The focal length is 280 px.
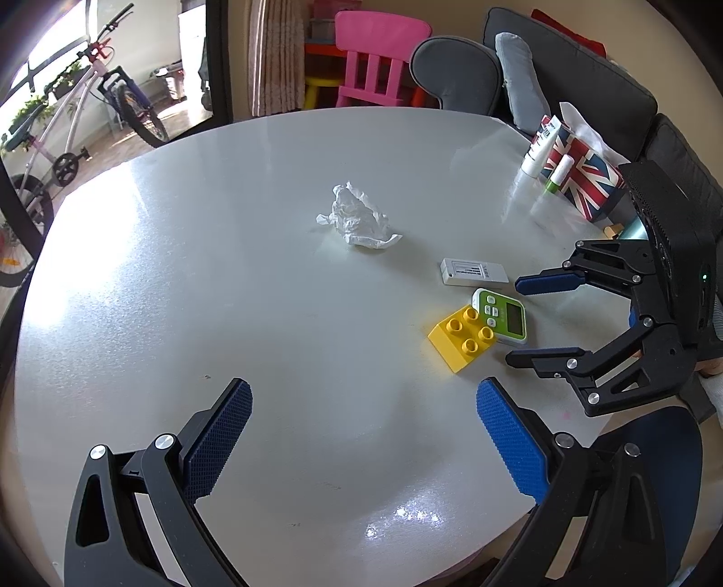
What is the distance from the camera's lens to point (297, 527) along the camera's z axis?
11.2cm

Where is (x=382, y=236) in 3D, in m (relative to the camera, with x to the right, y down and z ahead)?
(0.013, -0.052, 0.202)

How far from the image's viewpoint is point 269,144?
0.929 ft

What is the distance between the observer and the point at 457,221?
0.246 meters

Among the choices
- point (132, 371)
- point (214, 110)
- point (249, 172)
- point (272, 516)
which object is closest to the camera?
point (272, 516)

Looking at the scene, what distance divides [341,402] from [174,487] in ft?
0.369

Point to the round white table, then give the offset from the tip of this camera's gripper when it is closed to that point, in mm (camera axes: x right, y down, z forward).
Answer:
(181, 317), offset (-128, -27, 32)

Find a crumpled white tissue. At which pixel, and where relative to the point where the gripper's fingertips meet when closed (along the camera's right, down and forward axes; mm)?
(356, 216), offset (-6, -99, 62)

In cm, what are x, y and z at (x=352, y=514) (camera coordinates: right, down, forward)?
(-0.7, 11.3, 12.0)

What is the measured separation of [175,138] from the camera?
2.865ft

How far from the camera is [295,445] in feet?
0.446

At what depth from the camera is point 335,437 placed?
14.2 centimetres

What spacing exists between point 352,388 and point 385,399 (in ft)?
0.068

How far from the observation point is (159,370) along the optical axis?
142mm

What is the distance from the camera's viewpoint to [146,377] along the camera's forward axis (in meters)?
0.137

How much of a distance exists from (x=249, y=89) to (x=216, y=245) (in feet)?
4.085

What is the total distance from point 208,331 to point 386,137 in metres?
0.318

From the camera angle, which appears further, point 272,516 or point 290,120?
point 290,120

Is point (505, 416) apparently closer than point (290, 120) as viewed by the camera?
Yes
